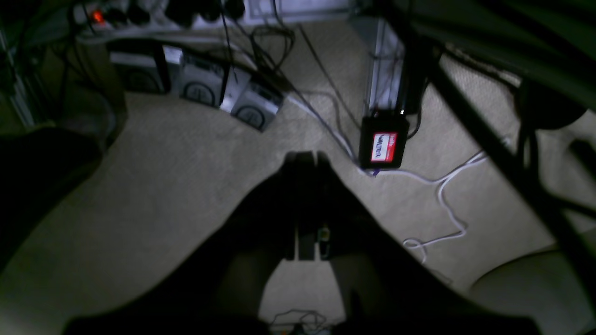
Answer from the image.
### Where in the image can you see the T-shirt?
I don't see the T-shirt anywhere in the frame.

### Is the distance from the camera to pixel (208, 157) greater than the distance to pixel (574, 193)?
no

